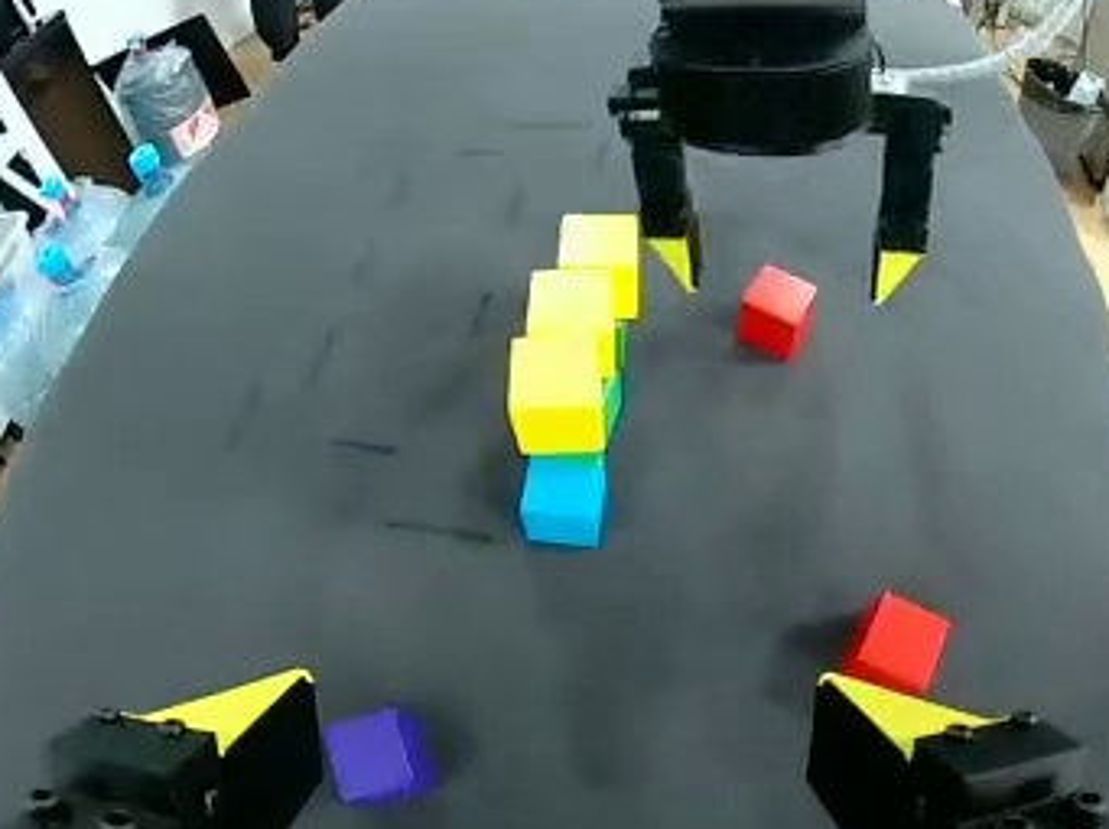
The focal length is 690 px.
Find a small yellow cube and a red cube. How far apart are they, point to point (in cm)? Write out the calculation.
Small yellow cube: pixel (570, 297), depth ≈ 24.3 cm
Red cube: pixel (895, 648), depth ≈ 22.3 cm
Difference in the image plane ≈ 17.6 cm
Depth difference = 24.3 - 22.3 = 2.0 cm
Straight-line distance = √(difference in the image plane² + depth difference²) = √(17.6² + 2.0²) = 17.7 cm
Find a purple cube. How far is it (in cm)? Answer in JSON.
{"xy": [382, 762], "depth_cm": 22.1}
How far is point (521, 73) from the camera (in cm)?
49.7
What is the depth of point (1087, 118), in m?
1.283
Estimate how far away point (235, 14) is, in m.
2.318
